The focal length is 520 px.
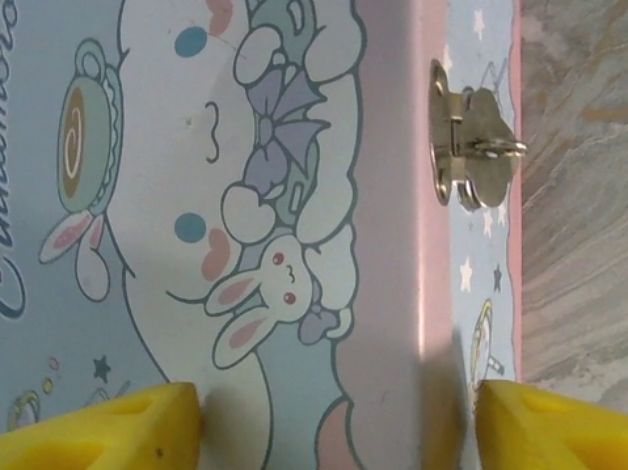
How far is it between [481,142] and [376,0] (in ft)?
0.099

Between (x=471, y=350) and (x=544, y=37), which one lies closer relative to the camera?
(x=471, y=350)

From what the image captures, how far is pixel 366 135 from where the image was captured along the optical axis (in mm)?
82

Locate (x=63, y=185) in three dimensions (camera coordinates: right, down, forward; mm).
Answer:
(-59, -12, 123)

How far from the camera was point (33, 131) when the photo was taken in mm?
129

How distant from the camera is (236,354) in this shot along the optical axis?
0.094 meters

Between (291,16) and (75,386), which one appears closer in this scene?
(291,16)

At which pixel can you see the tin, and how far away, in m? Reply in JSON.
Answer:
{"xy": [228, 165], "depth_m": 0.096}

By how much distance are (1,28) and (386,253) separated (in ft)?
0.409

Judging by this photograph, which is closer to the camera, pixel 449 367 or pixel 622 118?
pixel 449 367

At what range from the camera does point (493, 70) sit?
0.106 metres

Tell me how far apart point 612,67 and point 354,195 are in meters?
0.083

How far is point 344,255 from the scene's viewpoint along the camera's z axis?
0.274 ft

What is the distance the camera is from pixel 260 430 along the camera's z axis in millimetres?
91

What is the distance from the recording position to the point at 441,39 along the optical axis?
0.083 meters

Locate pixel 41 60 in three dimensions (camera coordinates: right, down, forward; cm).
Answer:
(-6.8, -4.3, 12.7)

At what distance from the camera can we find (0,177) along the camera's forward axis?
0.448 feet

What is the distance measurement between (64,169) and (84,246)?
0.065 feet
